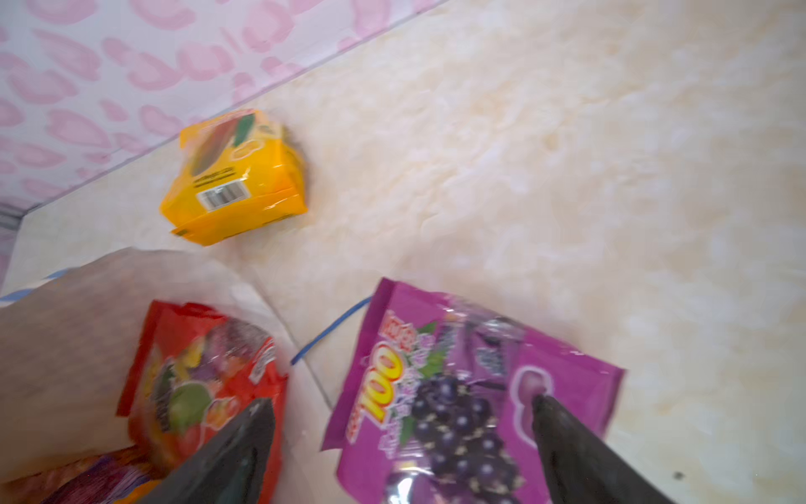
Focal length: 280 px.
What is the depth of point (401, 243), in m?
0.290
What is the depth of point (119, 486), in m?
0.221
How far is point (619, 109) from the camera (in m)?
0.265
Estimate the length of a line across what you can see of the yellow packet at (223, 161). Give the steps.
Actual span: about 13.5 cm
Edges: (209, 120), (246, 230)
Span in the image = sqrt((246 - 209)^2 + (230 - 120)^2) = 116 px
